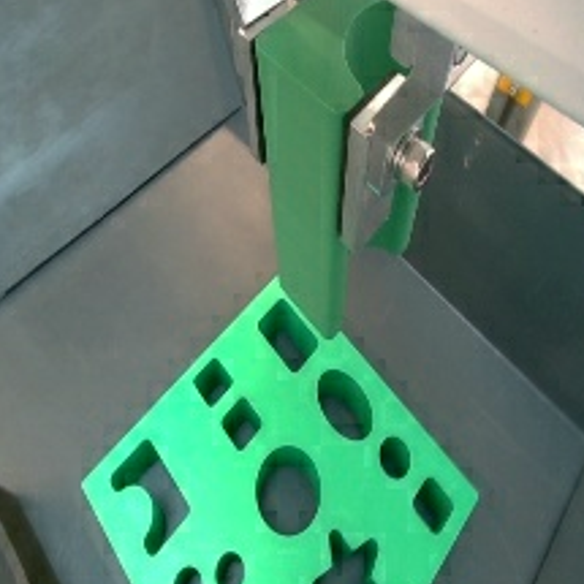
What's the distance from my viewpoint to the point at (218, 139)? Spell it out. Fifty-six centimetres
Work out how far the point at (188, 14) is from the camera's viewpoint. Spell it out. Fifty-three centimetres
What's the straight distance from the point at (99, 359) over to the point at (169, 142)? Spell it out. Twenty-two centimetres
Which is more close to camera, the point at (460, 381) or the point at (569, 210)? The point at (569, 210)
